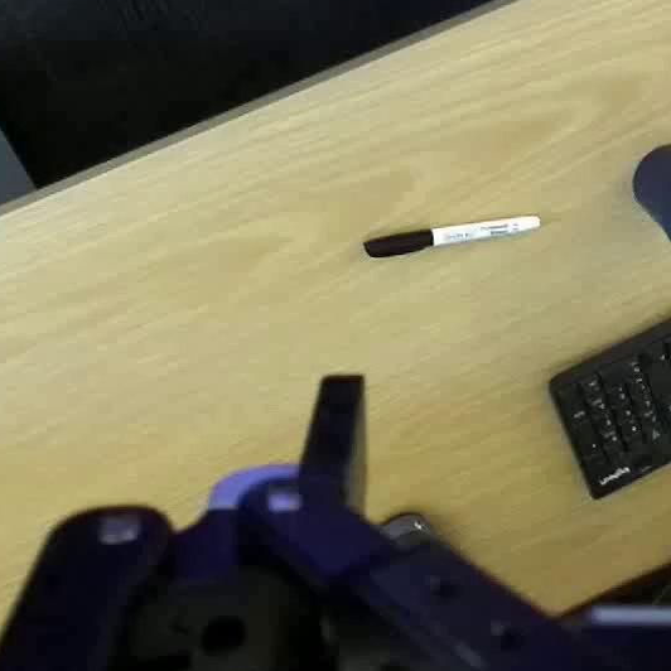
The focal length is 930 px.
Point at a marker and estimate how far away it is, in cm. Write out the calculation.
Location: (402, 244)
Edges: (365, 250), (539, 219)
Size in the image = sqrt((539 - 365)**2 + (250 - 219)**2) = 177 px
Real size ~ 13.8 cm
Distance from the camera = focal length * real size / size in the image = 930 * 13.8 / 177 = 72.5 cm
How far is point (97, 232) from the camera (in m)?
0.643
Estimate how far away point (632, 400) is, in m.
0.807
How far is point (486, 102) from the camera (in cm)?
67.4
